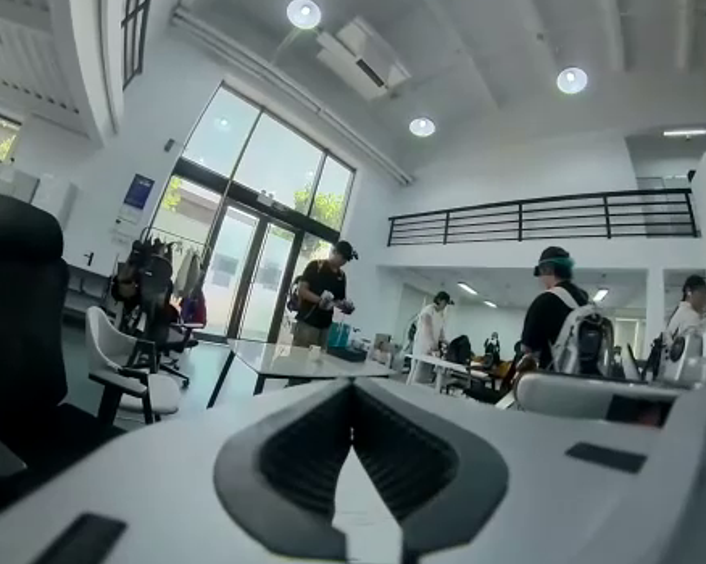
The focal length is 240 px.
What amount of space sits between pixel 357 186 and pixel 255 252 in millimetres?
2703

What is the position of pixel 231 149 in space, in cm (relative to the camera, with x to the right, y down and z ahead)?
(-204.7, -220.5, 343.8)

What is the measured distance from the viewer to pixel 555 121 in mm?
3392

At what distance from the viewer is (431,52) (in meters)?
3.19

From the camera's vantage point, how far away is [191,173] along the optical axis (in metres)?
3.05

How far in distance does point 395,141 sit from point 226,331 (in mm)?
5728

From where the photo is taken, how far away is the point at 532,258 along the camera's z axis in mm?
3594

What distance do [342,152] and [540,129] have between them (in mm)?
4194

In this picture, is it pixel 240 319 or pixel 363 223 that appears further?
pixel 363 223

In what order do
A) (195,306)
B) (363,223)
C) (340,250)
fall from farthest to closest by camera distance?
(363,223), (195,306), (340,250)

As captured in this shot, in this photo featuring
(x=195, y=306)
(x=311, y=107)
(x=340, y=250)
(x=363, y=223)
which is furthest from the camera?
(x=363, y=223)

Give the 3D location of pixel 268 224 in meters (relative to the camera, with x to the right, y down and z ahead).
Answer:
(-1.509, -1.007, 4.093)

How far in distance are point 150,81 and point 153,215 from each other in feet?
6.85

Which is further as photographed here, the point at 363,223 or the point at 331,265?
the point at 363,223

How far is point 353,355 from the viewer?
1.91 metres

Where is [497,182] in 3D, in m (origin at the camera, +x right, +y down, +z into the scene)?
(2.862, -1.899, 4.150)

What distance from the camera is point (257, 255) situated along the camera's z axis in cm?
399.4

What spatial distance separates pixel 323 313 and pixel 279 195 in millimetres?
2924

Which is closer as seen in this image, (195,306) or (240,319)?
(195,306)

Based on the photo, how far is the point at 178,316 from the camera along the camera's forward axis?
9.512 ft

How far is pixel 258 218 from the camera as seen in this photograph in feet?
12.99

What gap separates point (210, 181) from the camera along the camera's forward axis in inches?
128.85

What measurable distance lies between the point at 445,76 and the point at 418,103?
884mm
